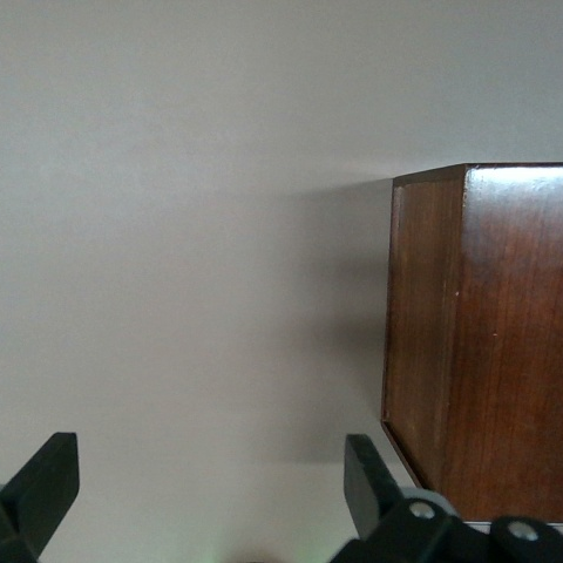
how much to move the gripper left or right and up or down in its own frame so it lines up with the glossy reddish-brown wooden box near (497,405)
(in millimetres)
249 mm to the right, 70 mm down
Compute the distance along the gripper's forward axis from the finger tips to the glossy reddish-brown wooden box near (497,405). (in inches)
9.8 in
